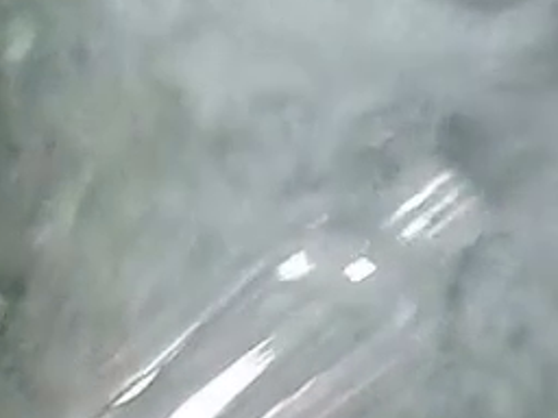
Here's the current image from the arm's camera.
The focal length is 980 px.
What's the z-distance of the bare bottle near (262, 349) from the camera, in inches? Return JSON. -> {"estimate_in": 8.9}
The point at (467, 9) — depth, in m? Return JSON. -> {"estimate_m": 0.210}
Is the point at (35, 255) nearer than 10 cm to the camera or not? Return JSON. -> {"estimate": false}
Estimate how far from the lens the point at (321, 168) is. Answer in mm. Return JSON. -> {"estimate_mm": 219}
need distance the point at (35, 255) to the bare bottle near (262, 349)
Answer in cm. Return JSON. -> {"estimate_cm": 5.8}
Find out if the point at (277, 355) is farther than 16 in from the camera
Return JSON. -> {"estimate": false}
